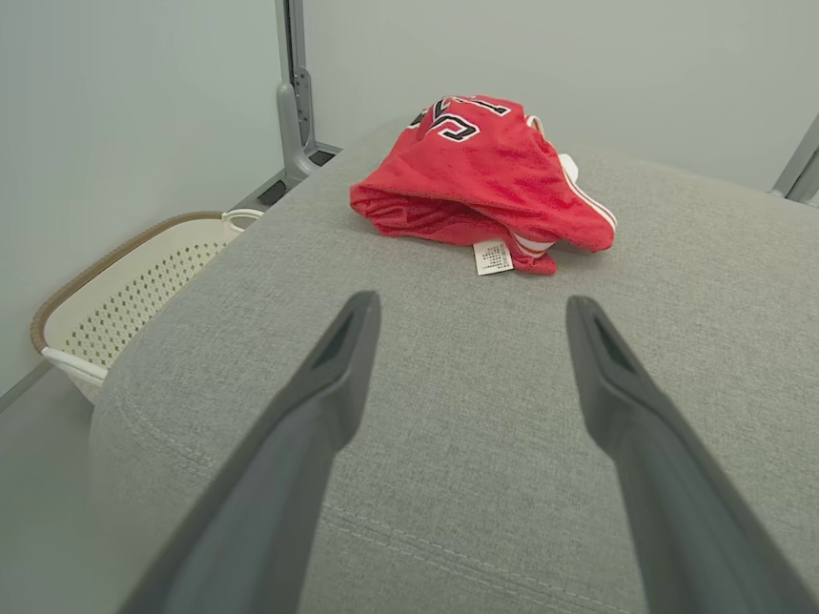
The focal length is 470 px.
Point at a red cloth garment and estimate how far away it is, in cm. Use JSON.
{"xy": [470, 186], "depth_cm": 32.4}
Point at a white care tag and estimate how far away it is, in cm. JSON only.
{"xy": [491, 250], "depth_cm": 35.0}
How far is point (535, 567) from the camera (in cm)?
22.8
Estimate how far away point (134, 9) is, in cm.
53.8
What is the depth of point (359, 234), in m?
0.366
